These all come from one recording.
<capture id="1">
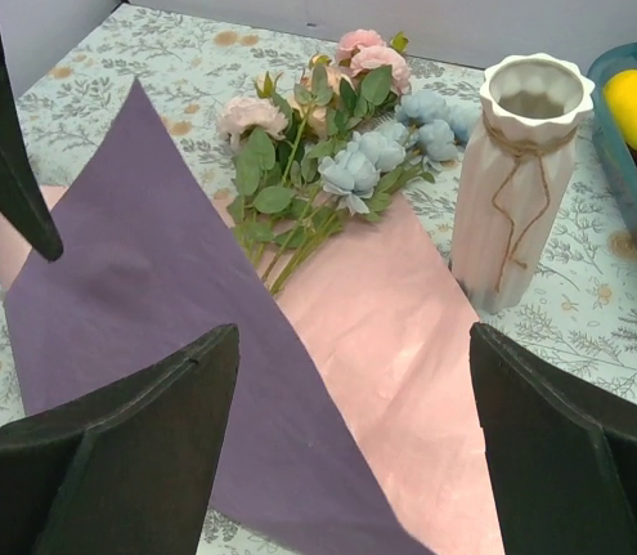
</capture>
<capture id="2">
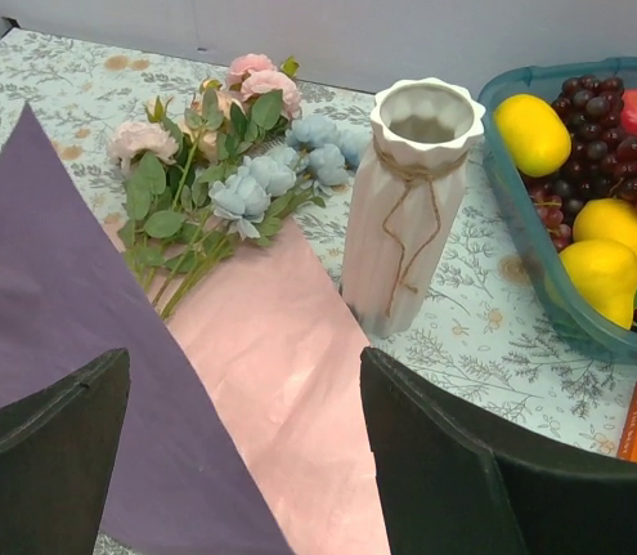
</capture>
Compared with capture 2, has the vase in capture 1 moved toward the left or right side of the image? right
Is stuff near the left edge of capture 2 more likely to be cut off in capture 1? no
